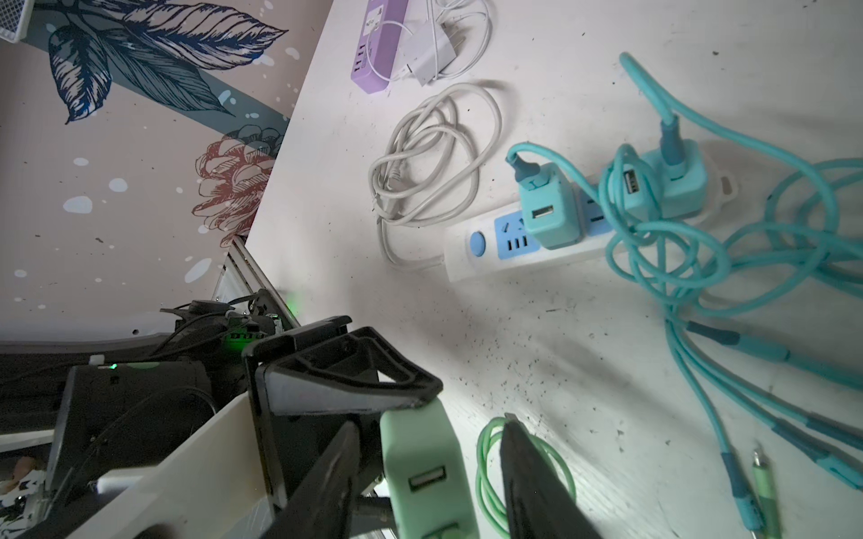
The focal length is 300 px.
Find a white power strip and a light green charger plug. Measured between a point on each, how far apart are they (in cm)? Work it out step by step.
White power strip: at (465, 266), depth ≈ 26.3 cm
Light green charger plug: at (424, 465), depth ≈ 10.2 cm
Offset across the image ≈ 7.0 cm
Depth offset = 26.3 - 10.2 = 16.1 cm
Straight-line distance = sqrt(offset across the image^2 + depth offset^2) = sqrt(7.0^2 + 16.1^2) = 17.6 cm
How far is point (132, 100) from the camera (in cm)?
50.2
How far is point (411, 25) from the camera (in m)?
0.414
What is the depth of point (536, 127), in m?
0.276
